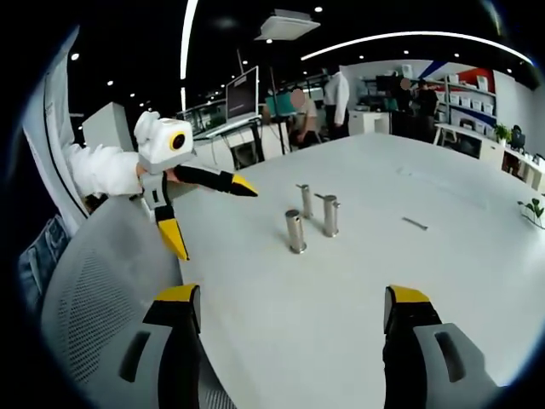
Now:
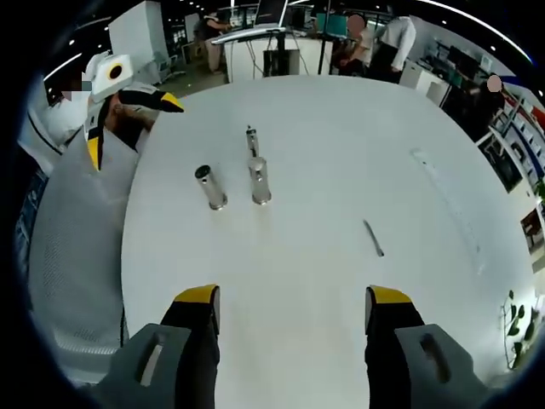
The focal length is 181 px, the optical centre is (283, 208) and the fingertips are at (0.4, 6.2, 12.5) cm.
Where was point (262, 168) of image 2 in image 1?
[335, 202]
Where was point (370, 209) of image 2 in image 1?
[401, 208]
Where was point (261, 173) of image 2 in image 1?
[334, 206]
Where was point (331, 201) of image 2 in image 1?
[376, 216]
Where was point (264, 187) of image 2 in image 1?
[333, 222]
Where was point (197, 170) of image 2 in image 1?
[287, 213]
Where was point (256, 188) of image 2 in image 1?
[328, 223]
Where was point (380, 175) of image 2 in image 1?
[391, 191]
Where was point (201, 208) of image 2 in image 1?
[286, 255]
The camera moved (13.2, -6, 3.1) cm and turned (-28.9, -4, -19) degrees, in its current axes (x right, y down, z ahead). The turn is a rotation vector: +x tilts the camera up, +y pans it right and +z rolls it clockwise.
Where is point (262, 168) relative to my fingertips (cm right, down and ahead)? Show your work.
Same point in image 1: (335, 202)
Lens distortion: small
With the camera's turn undone = (335, 202) rotated by (28.9, 4, 19) degrees = (373, 125)
Disparity in x = 373 - 262 = 111 px
Pixels from centre = 373 - 283 = 90 px
Depth = (focal length * move right - pixels from centre * move ahead) / disparity = (181 * 13.2 - 90 * 3.1) / 111 = (2389.2 - 279) / 111 = 2110.2 / 111 = 19.0 cm
Right of the camera = (x - centre x) * depth / focal length = (262 - 283) * 19.0 / 181 = -2.2 cm
Down from the camera = (y - centre y) * depth / focal length = (168 - 208) * 19.0 / 181 = -4.2 cm
Offset = (right, down, depth) - fingertips = (-2.2, -4.2, 19.0) - (0.4, 6.2, 12.5) = (-2.6, -10.4, 6.5) cm
Between the fingers? no
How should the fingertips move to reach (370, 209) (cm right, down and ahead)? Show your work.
Same point in image 1: (401, 208)
Lens distortion: too large to triangulate
Depth by eye: about 23.3 cm
Right of the camera: about 12.1 cm
Down from the camera: about 0.1 cm
Offset = (right, down, depth) - fingertips = (12.1, 0.1, 23.3) - (0.4, 6.2, 12.5) = (11.7, -6.1, 10.8) cm
Between the fingers? no
